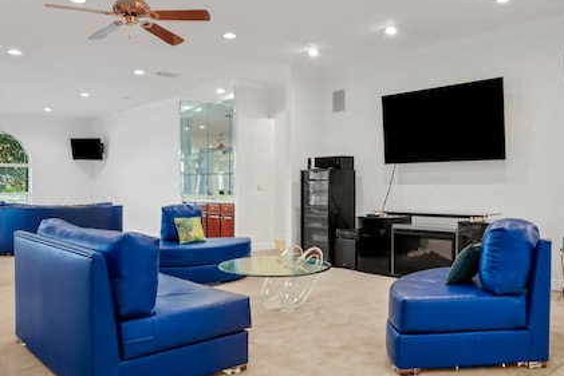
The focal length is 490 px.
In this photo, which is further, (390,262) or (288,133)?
(288,133)

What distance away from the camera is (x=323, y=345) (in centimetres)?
348

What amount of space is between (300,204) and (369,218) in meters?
1.25

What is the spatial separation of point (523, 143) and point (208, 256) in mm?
3791

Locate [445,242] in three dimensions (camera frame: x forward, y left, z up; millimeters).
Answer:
(5839, -1920, -646)

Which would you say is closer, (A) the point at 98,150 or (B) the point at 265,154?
(B) the point at 265,154

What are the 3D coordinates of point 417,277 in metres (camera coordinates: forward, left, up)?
(3.64, -0.99, -0.66)

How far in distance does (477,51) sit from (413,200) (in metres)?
2.02

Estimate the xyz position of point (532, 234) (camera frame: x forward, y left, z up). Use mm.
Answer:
(3231, -1615, -302)

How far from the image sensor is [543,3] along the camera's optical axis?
16.3 feet

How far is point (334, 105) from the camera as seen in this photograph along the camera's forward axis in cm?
753

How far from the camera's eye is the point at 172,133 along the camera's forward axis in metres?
10.2

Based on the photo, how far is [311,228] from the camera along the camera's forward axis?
704 cm

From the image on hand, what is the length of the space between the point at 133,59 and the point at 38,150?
686cm

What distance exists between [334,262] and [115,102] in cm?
660

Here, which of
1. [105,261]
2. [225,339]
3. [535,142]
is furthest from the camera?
[535,142]

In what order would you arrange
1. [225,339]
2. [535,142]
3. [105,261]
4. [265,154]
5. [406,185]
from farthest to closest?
[265,154] > [406,185] > [535,142] > [225,339] > [105,261]

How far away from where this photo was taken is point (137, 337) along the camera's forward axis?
8.12 feet

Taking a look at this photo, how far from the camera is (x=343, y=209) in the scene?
6.93 m

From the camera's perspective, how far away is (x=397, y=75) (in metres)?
6.82

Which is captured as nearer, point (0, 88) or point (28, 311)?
point (28, 311)

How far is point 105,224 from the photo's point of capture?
798 cm

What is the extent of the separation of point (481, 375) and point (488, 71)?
406cm
